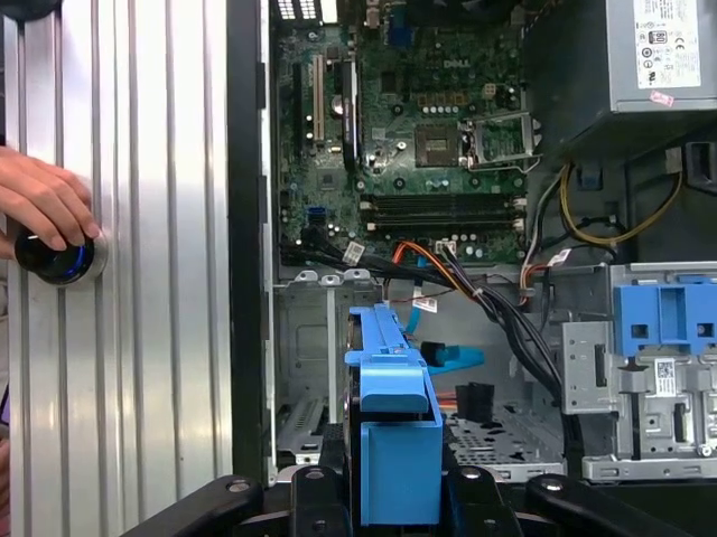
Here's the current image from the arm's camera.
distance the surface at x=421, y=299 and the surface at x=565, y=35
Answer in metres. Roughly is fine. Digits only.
0.25
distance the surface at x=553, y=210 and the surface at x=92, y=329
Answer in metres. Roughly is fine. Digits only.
0.49
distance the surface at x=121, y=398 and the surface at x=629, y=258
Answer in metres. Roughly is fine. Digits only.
0.53
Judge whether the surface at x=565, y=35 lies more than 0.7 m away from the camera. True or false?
False
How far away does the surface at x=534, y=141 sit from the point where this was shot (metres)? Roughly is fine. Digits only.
0.41
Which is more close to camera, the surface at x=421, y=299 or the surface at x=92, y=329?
surface at x=421, y=299
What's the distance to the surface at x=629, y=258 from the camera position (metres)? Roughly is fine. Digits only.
0.43
